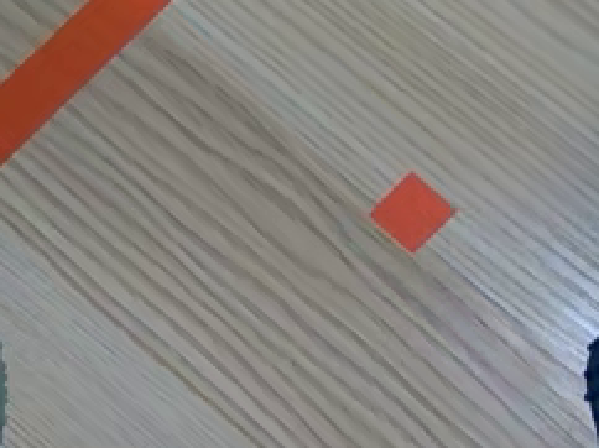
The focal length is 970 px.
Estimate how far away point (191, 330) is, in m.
0.298
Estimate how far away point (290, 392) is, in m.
0.296
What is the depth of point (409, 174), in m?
0.315
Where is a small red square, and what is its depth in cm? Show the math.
Location: (412, 209)
Endpoints: (390, 191), (434, 234)
Span in pixels = sqrt((434 - 390)^2 + (234 - 191)^2) = 62 px
Physical span: about 2.0 cm
Depth = focal length * physical span / span in pixels = 970 * 2.0 / 62 = 31.3 cm
